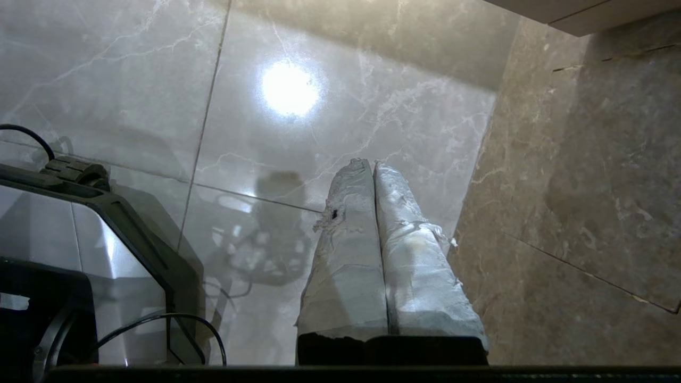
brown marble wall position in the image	(574, 186)
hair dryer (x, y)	Not visible
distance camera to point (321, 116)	0.712 m
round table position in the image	Not in view
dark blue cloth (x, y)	Not in the image
